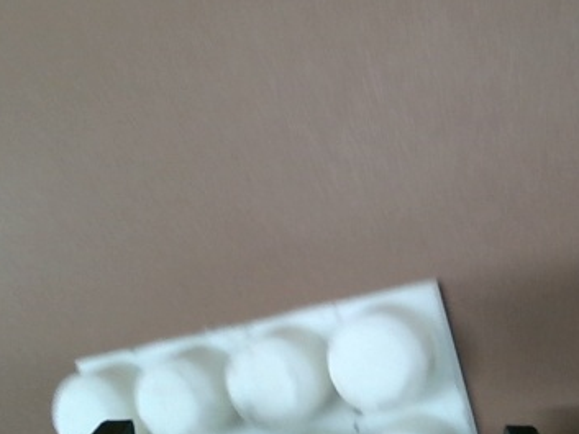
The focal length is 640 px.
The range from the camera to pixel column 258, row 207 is 20.2 cm.
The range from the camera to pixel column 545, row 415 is 16.5 cm.
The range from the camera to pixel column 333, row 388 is 18.3 cm.
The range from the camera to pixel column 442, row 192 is 17.6 cm.
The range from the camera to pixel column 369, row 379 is 17.0 cm.
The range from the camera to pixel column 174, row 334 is 21.7 cm.
